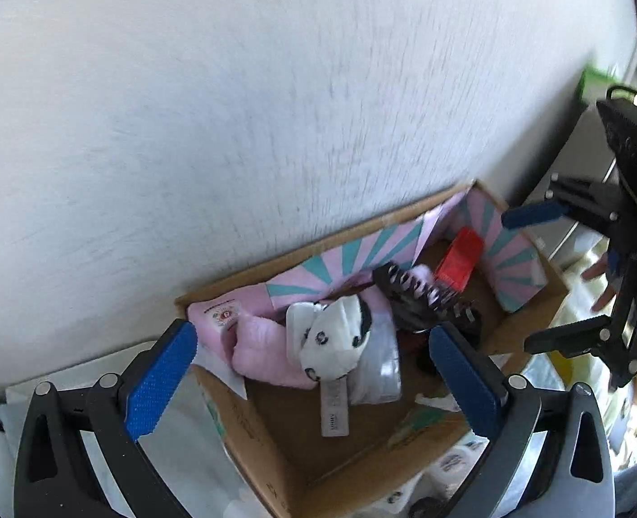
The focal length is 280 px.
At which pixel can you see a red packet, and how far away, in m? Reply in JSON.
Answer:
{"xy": [459, 261], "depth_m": 0.262}

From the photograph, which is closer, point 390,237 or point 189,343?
point 189,343

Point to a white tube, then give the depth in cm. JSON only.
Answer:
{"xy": [334, 409], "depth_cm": 21.0}

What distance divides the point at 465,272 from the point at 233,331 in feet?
0.75

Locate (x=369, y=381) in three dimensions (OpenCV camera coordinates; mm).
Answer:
(42, 100, 208)

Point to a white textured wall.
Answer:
(223, 125)

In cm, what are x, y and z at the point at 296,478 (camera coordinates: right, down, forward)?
(-1.7, 18.2, 17.6)

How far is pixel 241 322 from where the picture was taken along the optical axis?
199mm

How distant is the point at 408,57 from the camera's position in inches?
4.49

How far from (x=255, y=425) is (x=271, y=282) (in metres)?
0.12

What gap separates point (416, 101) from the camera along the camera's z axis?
140mm

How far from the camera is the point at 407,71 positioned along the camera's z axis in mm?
121

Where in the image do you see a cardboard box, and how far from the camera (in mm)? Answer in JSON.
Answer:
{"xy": [354, 471], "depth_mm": 174}

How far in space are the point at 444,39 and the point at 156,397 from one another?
21.2 centimetres

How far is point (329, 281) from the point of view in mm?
230

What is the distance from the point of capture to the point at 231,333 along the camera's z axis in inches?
7.88

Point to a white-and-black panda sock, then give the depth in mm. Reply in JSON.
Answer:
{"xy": [336, 336], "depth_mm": 204}

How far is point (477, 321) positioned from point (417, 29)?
252 mm

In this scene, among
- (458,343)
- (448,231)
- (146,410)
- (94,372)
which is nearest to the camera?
(146,410)

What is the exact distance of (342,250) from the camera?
0.21 m

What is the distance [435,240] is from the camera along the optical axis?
0.30 m

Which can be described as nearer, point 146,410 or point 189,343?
point 146,410
